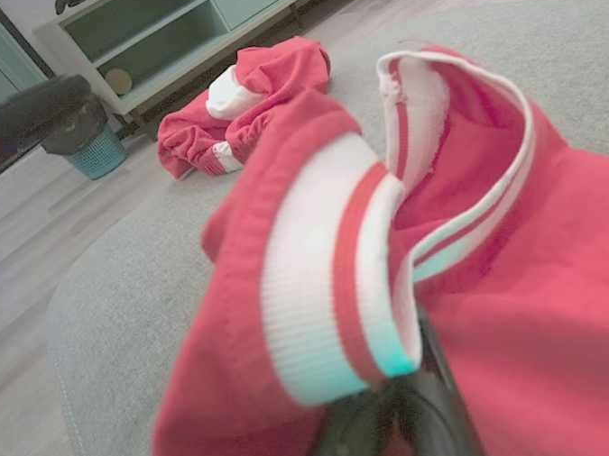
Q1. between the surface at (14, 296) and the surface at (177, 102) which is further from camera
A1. the surface at (177, 102)

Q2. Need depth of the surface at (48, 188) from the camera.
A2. 7.3 ft

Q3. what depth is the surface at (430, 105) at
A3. 0.5 ft

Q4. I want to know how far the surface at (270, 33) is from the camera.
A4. 8.2 ft

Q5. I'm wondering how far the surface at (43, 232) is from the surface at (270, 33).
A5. 4.8 ft

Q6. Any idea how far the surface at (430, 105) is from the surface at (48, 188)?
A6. 7.8 ft

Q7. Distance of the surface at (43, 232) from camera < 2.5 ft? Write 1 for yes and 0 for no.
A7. 0

